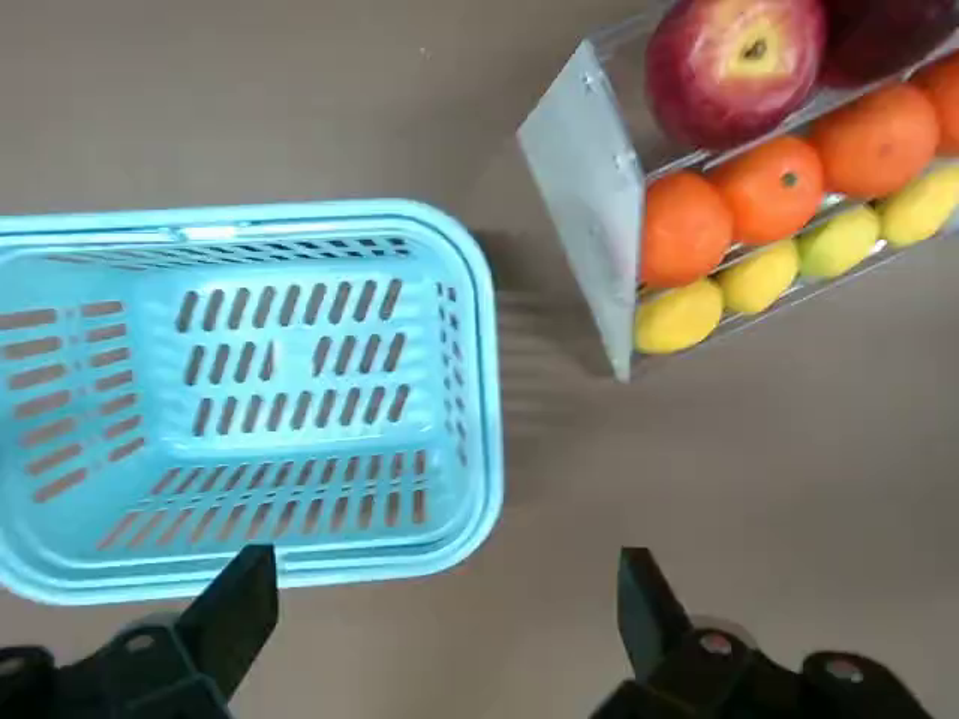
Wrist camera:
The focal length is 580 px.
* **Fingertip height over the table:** 38 cm.
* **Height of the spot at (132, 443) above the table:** 4 cm.
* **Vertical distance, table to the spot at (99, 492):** 10 cm.
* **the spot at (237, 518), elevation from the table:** 12 cm.
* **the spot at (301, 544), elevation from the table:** 16 cm.
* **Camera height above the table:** 52 cm.
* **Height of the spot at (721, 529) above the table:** 0 cm.
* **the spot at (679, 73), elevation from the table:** 24 cm.
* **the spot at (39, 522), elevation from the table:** 15 cm.
